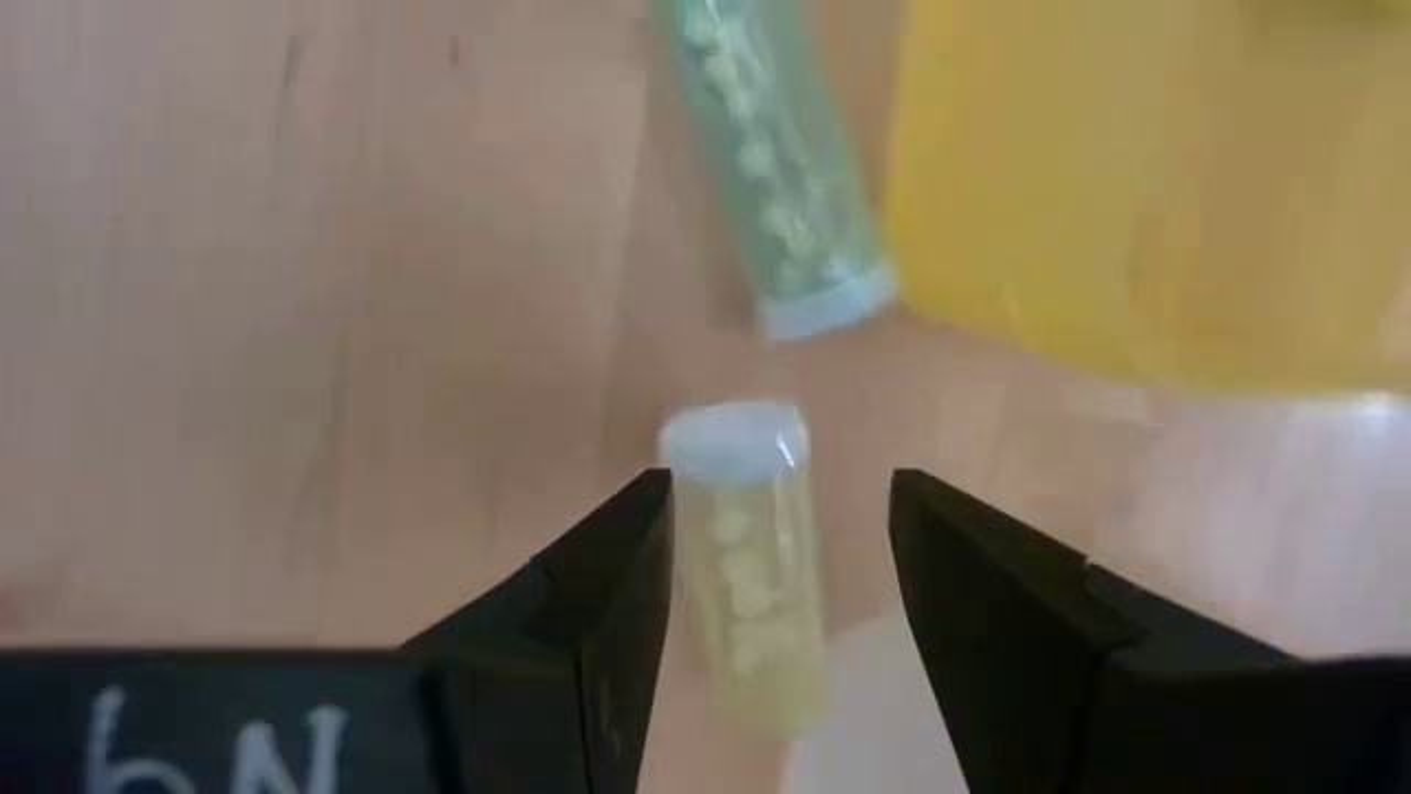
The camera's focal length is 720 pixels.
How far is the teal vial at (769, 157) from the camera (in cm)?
12.9
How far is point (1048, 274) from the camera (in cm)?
16.1
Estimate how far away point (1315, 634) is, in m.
0.218
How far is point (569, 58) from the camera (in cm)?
12.2
